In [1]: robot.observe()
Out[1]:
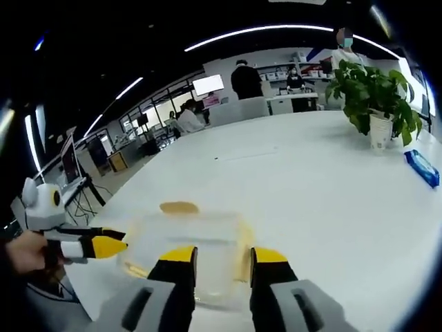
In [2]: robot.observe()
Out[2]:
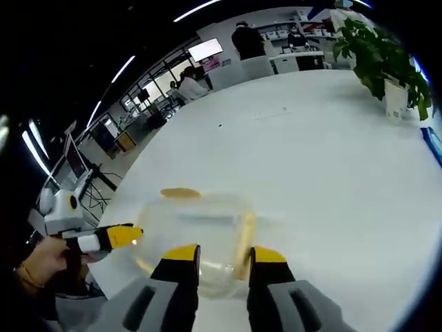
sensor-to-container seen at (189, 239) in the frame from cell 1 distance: 9.2 inches
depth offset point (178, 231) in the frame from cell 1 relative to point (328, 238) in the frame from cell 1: 4.2 inches
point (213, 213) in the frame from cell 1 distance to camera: 10.8 inches
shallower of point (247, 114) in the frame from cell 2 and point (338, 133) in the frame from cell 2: point (338, 133) in the frame from cell 2
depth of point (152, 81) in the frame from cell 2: 159.7 inches
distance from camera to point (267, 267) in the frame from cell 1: 3.0 inches
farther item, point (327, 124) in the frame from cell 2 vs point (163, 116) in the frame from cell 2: point (163, 116) in the frame from cell 2
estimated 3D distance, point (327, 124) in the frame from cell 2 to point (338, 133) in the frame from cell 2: 1.6 inches
